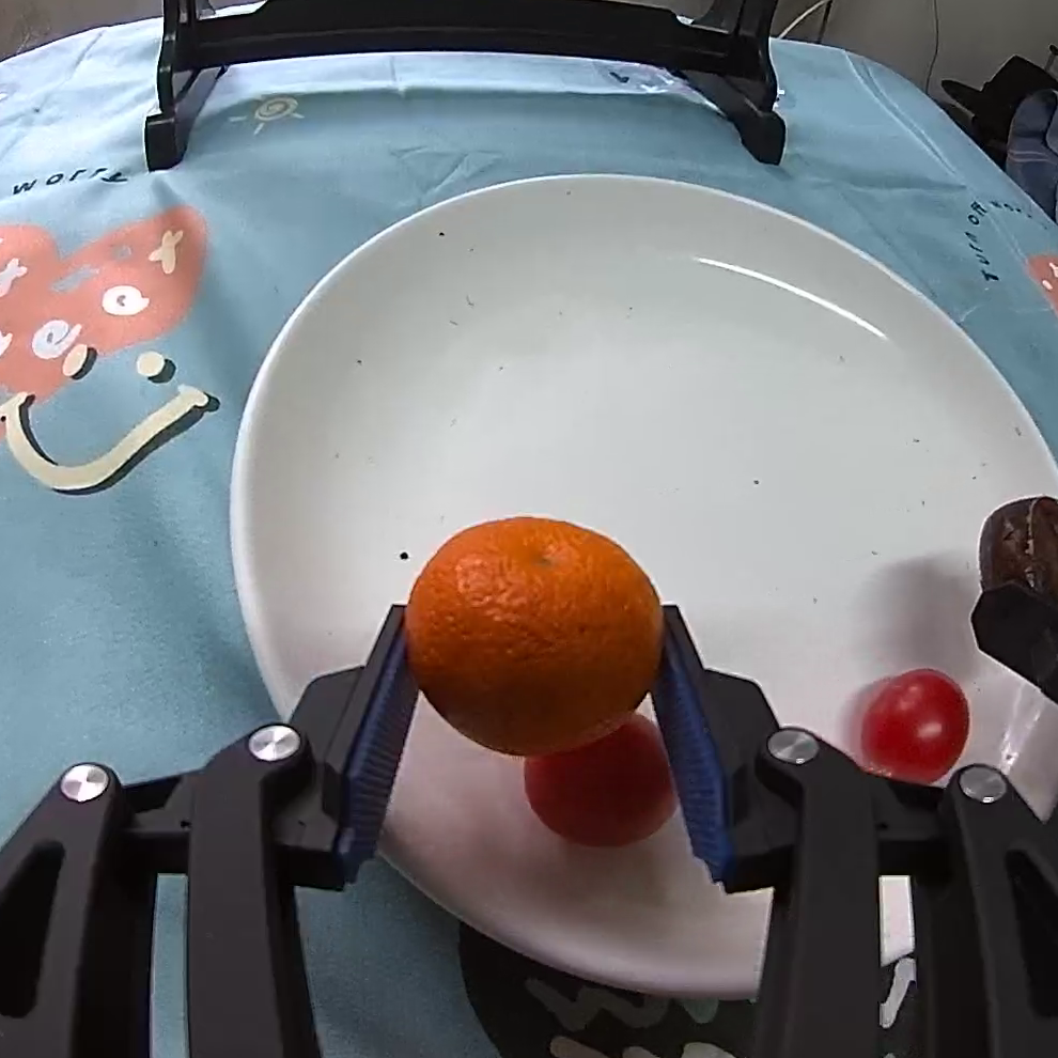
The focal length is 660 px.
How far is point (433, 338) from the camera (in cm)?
20.0
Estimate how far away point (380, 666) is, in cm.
9.7
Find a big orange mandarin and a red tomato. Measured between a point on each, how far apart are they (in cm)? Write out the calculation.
Big orange mandarin: pixel (533, 625), depth: about 9.6 cm
Red tomato: pixel (914, 717), depth: about 12.7 cm
Difference across the image: about 9.8 cm
Depth difference = 12.7 - 9.6 = 3.1 cm
Distance = sqrt(difference across the image^2 + depth difference^2) = sqrt(9.8^2 + 3.1^2) = 10.3 cm
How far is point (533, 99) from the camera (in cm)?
34.3
